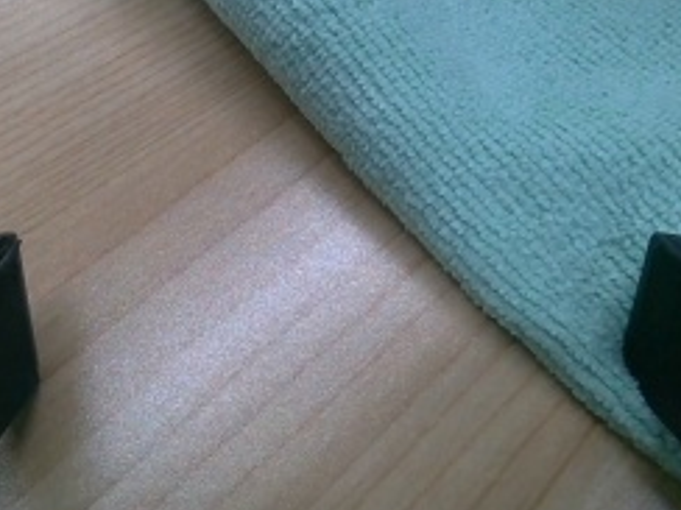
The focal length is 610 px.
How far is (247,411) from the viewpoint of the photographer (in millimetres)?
92

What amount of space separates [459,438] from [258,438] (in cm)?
3.1

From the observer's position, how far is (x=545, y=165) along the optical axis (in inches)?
3.90

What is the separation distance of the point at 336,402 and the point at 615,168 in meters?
0.058

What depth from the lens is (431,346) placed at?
0.100 m

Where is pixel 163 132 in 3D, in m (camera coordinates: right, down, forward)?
(-0.033, -0.023, 0.111)

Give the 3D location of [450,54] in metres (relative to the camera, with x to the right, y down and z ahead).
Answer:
(0.018, -0.034, 0.104)

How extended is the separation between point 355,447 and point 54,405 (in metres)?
0.047

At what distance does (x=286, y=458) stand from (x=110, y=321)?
36 millimetres

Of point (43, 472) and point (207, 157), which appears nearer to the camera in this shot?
point (43, 472)

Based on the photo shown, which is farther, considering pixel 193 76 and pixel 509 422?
pixel 193 76

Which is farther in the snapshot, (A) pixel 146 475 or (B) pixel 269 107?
(B) pixel 269 107

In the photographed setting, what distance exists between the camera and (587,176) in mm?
99

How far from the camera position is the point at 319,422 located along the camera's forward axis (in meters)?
0.093

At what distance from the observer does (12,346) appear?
0.074m

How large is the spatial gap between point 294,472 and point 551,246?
0.170ft

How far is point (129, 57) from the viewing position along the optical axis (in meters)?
0.118

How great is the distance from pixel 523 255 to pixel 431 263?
0.014 meters

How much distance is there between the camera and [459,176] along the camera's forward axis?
97mm

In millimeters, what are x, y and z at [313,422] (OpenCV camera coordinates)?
(-4, 26, 93)

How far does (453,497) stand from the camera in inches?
3.56
